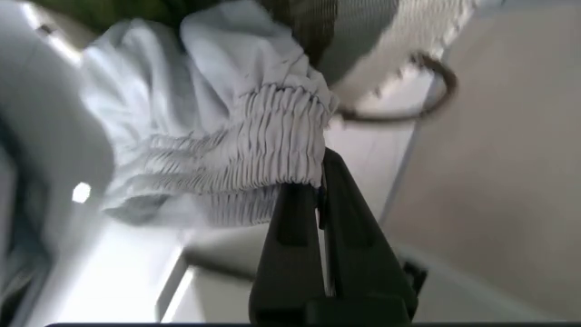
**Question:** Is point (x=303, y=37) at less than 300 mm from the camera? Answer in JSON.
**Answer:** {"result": false}

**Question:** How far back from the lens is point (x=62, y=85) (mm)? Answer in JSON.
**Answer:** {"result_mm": 561}

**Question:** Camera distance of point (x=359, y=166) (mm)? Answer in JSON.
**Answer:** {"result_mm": 928}

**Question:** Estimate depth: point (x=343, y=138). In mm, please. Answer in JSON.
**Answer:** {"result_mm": 881}

